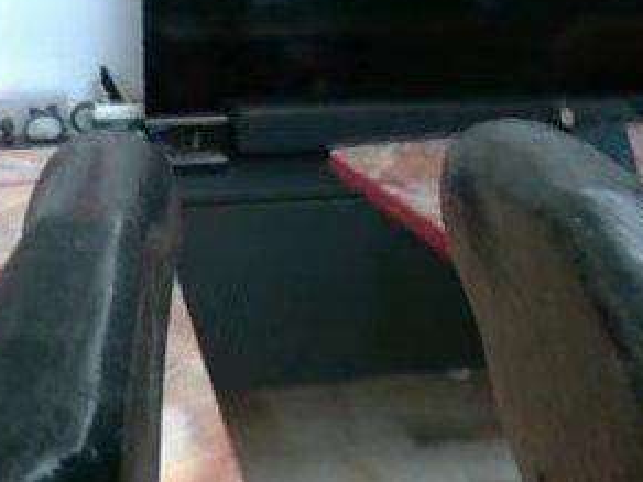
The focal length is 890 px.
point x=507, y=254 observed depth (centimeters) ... 8.9
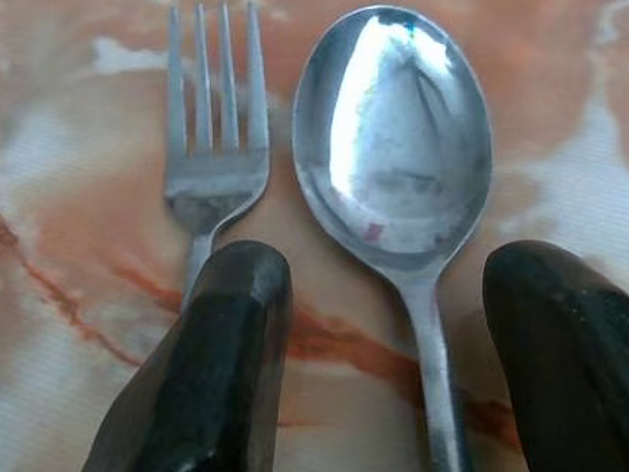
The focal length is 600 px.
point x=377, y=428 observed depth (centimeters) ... 10.4
